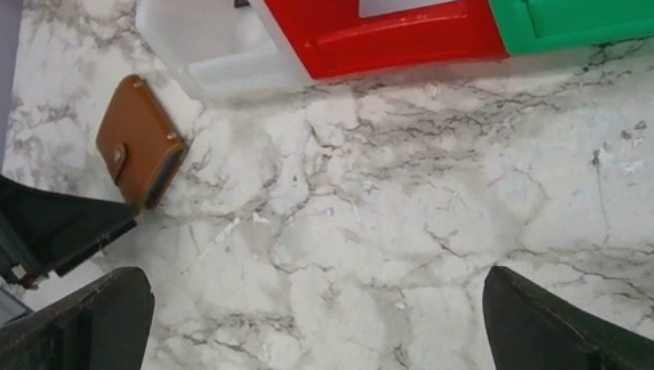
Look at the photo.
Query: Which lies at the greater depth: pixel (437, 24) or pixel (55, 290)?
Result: Measured from the camera, the farther of pixel (437, 24) and pixel (55, 290) is pixel (55, 290).
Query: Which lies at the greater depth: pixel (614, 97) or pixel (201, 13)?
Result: Measured from the camera, the farther of pixel (614, 97) and pixel (201, 13) is pixel (201, 13).
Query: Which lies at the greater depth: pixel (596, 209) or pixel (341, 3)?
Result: Measured from the camera, the farther of pixel (596, 209) and pixel (341, 3) is pixel (341, 3).
